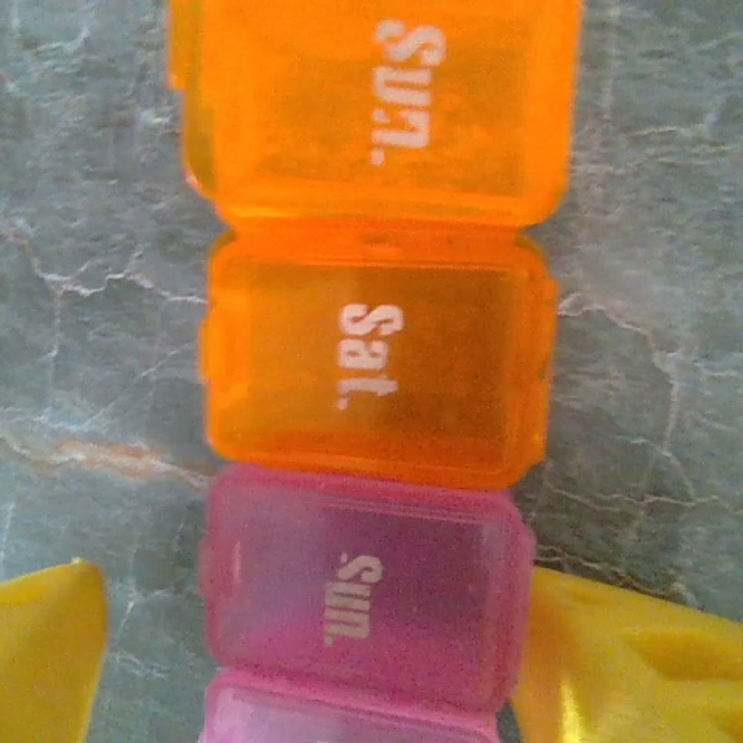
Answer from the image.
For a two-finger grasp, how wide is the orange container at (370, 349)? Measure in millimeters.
27
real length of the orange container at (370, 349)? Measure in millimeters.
39
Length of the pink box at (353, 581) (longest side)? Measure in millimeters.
40
